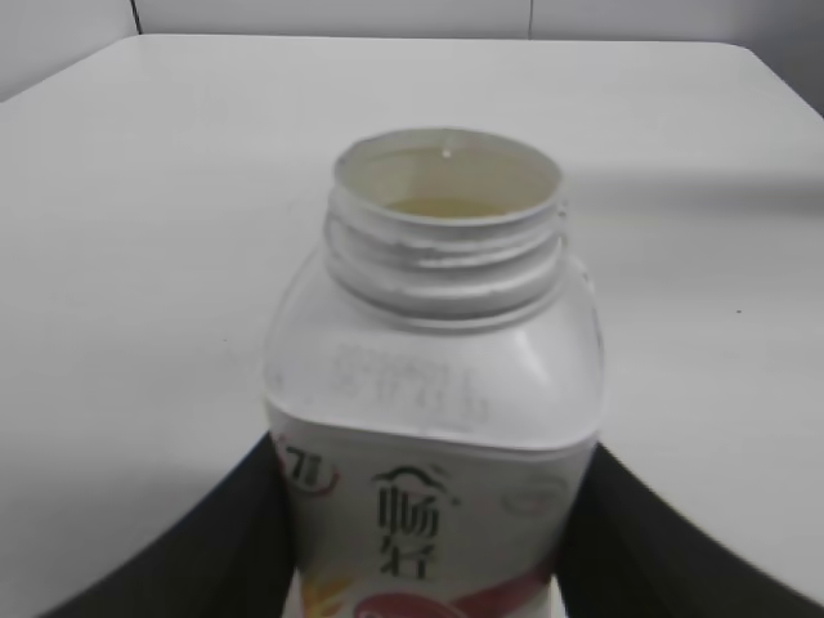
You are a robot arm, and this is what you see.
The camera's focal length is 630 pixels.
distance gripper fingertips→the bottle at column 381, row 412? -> roughly 1.5 in
